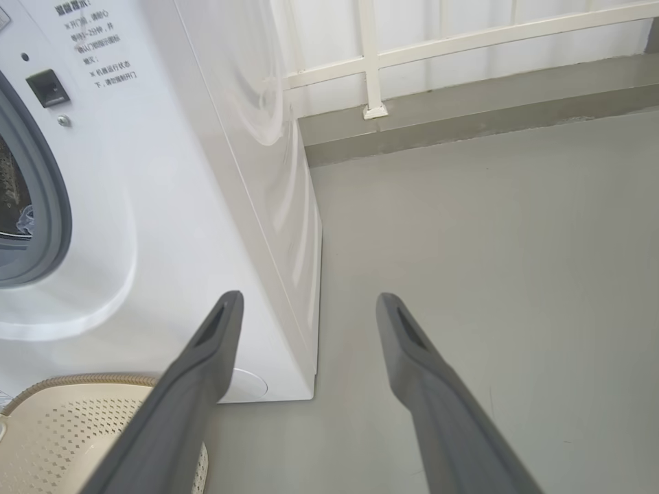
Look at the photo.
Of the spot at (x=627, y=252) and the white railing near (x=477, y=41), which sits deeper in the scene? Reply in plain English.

The white railing near (x=477, y=41) is further.

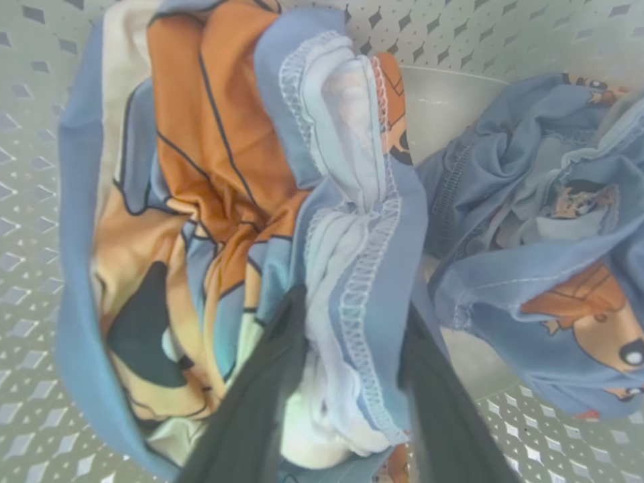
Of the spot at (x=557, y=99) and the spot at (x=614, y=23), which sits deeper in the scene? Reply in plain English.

The spot at (x=557, y=99) is further.

